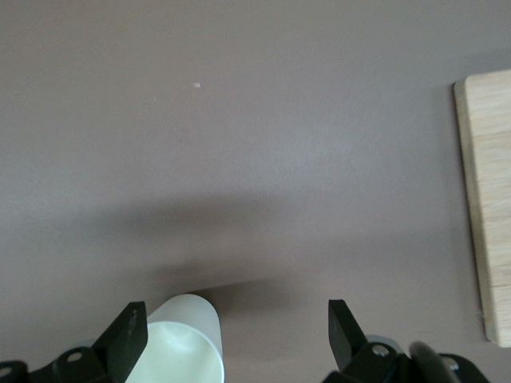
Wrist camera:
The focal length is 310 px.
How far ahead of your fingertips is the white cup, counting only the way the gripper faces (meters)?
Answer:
0.092 m forward.
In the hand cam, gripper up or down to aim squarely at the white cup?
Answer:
Go down to aim at the white cup.
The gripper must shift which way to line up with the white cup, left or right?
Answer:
Left, I think.
